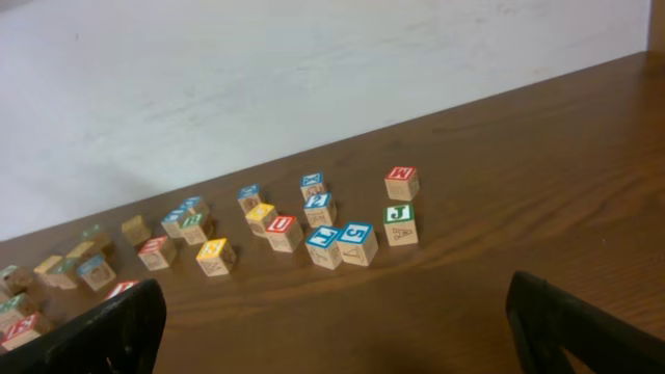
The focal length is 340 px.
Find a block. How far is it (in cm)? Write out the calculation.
Position in the image: (402, 185)
Endpoints: (386, 183), (418, 183)
Size in the image = 418 - 386 = 32 px
True size ≈ 3.9 cm
Distance from the camera = focal length × true size / size in the image = 340 × 3.9 / 32 = 41.4 cm
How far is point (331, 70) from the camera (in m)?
0.57
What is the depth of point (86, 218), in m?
0.66
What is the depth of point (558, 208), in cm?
33.3
